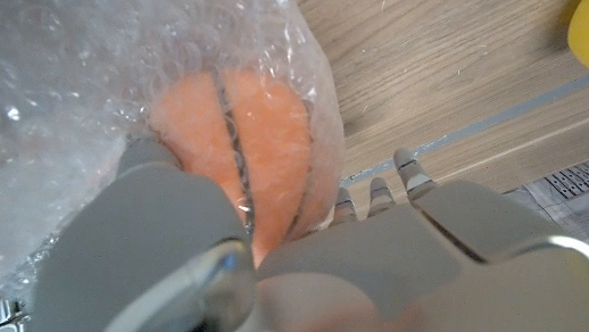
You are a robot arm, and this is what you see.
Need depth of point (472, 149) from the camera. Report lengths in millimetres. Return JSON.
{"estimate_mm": 309}

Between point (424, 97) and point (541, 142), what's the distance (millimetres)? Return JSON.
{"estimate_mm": 249}

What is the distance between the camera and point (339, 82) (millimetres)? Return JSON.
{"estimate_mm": 191}

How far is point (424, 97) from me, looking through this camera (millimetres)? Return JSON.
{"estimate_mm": 221}

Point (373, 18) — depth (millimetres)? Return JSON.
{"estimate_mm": 158}

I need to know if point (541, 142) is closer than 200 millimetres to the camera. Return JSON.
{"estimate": false}

